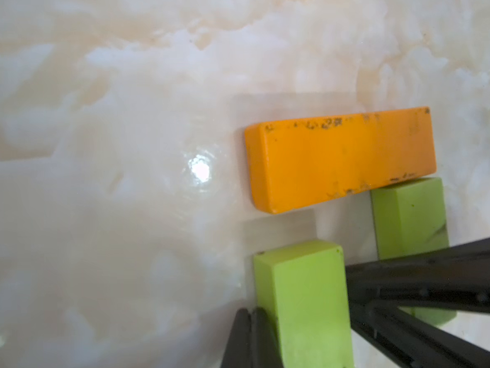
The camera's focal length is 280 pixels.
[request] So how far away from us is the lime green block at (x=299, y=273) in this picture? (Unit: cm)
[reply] 8.7 centimeters
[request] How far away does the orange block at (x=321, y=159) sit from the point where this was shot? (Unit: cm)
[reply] 9.7 centimeters
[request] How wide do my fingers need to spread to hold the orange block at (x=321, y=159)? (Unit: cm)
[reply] 2.7 centimeters
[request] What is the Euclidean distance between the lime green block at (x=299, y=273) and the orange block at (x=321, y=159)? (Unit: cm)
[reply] 3.6 centimeters
